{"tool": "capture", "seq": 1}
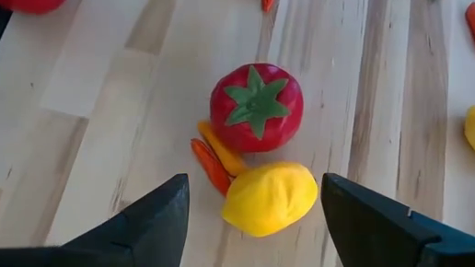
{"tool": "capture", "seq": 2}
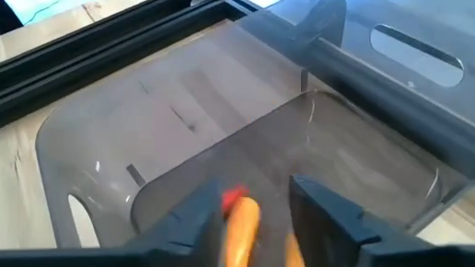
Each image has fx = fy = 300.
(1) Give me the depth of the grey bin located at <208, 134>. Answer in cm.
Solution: 22.9 centimetres
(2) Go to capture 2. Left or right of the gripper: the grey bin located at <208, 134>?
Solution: Left
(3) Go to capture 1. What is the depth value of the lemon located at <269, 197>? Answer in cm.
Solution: 19.6 centimetres
